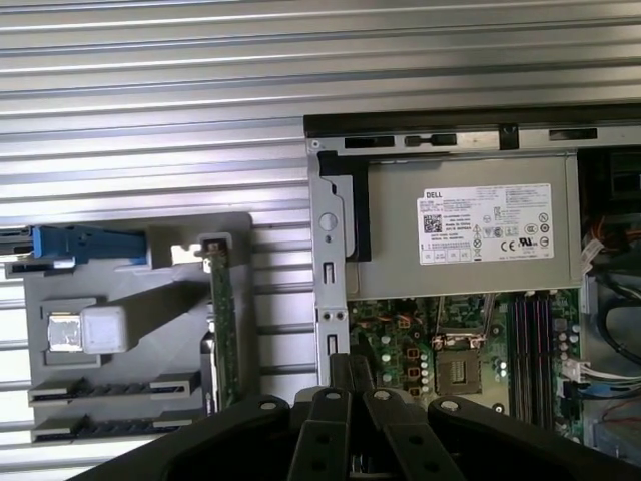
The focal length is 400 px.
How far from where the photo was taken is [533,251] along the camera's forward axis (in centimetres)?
22.5

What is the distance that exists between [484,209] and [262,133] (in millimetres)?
228

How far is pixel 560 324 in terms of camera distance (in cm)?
36.2

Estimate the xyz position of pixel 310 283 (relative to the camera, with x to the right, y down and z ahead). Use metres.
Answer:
(-0.010, 0.037, 0.380)

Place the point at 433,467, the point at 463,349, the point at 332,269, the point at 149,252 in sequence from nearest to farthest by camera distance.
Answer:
the point at 433,467 < the point at 332,269 < the point at 149,252 < the point at 463,349

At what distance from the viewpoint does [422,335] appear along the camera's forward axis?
36.8 cm

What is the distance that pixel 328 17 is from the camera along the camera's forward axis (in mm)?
371

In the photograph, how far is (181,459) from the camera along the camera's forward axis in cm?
8.3

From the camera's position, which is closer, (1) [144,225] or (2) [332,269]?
(2) [332,269]

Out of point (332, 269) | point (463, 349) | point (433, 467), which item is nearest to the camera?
point (433, 467)

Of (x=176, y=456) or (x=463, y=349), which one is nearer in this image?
(x=176, y=456)

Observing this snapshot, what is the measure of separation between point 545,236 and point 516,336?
0.176m

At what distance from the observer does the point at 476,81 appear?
373 millimetres

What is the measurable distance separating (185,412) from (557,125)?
14.67 inches

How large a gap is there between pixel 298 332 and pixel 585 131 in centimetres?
27.6

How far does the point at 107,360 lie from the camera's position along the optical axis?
37.2 cm

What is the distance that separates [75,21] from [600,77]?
502mm

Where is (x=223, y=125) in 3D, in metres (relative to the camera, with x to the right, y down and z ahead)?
(-0.093, -0.113, 0.375)

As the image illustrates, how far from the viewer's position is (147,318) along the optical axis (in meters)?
0.278

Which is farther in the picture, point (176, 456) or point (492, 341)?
point (492, 341)

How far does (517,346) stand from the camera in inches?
14.41

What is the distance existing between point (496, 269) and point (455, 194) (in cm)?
4.8

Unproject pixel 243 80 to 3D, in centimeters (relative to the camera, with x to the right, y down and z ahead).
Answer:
(-7.3, -15.5, 37.4)
